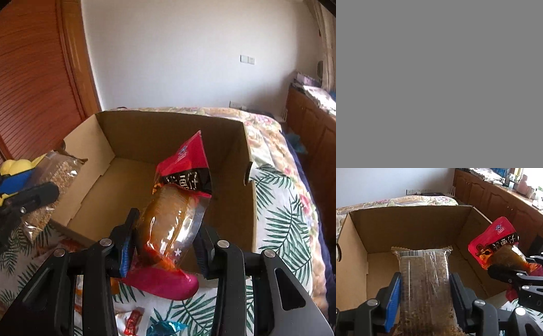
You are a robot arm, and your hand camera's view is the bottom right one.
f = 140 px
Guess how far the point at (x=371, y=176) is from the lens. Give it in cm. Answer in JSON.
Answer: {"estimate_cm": 148.4}
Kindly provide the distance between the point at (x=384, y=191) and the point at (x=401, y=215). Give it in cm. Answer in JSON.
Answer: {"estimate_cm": 176.0}
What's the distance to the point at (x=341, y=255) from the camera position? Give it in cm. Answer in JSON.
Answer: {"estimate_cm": 17.5}
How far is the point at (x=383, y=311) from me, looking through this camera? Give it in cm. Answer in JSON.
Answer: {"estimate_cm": 7.0}
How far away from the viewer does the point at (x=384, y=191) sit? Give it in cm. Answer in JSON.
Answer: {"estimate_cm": 171.7}
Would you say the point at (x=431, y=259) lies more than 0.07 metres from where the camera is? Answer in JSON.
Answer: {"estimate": true}
